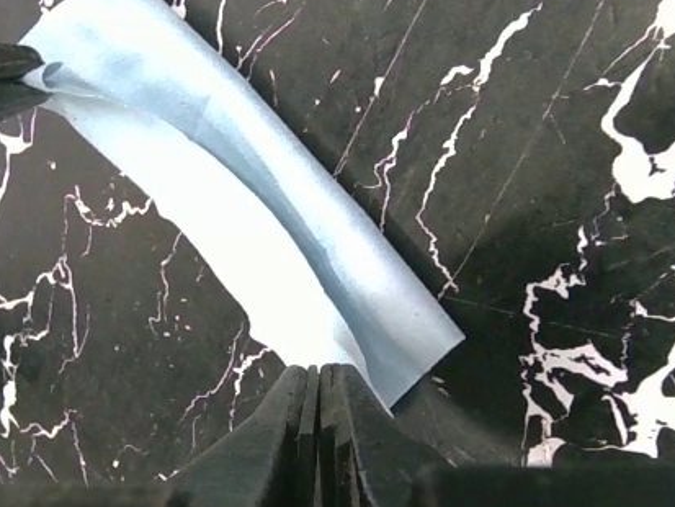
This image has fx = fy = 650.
1. Camera-to-light-blue cloth range in centimeters? Roughly is fine. Reply in plain English.
Its depth is about 17 centimeters.
2. Sanity check: how long is the light-blue cloth really in centimeters? Roughly is fine. Reply in plain English.
Probably 14 centimeters.
